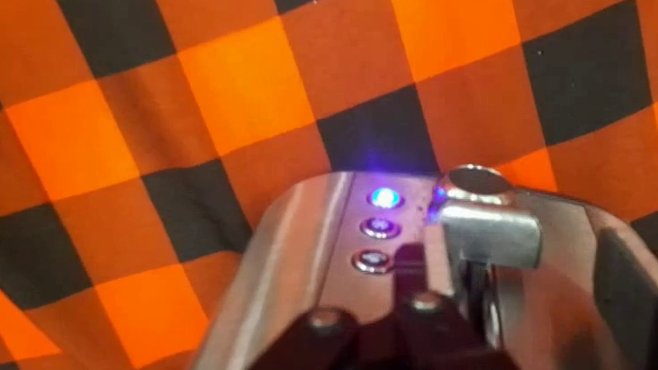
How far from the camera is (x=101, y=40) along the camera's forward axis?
0.261m

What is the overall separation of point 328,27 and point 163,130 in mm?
78

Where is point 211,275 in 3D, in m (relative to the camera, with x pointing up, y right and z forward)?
(-0.039, -0.050, 0.289)

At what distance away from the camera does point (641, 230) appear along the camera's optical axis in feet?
0.808

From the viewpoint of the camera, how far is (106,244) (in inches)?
11.44

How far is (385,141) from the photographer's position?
0.255 m

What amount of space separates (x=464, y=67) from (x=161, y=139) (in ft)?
0.400

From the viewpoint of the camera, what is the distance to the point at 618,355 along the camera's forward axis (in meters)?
0.160

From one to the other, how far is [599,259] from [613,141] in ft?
0.286

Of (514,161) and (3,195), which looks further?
(3,195)

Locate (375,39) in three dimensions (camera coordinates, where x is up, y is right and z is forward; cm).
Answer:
(5.4, 1.8, 24.3)

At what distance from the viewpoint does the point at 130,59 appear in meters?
0.262

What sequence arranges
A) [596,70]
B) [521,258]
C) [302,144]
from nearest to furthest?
[521,258]
[596,70]
[302,144]

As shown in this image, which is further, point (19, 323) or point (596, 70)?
point (19, 323)

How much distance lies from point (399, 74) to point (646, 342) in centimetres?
14.2

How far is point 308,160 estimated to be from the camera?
26.3 cm

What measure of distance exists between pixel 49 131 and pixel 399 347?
20.1cm

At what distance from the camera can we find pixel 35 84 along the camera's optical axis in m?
0.267

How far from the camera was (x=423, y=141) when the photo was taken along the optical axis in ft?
0.826

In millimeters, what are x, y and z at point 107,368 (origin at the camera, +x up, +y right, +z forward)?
(-84, -100, 314)

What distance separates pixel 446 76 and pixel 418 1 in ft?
0.095

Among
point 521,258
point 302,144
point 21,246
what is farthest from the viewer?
point 21,246
